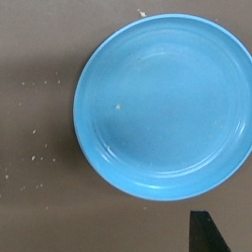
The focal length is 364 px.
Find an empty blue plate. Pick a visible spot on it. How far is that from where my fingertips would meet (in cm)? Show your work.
Where the fingertips would meet: at (84, 218), depth ≈ 16.4 cm
Empty blue plate: at (170, 105), depth ≈ 39.2 cm
Ahead = object depth - fingertip depth = 39.2 - 16.4 = 22.8 cm
Right of the fingertips ≈ 7.8 cm
Down from the fingertips ≈ -3.6 cm
Distance = sqrt(ahead^2 + right^2 + down^2) = sqrt(22.8^2 + 7.8^2 + (-3.6)^2) = 24.4 cm
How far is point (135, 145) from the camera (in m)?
0.398
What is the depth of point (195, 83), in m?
0.388
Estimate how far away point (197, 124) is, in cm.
39.7
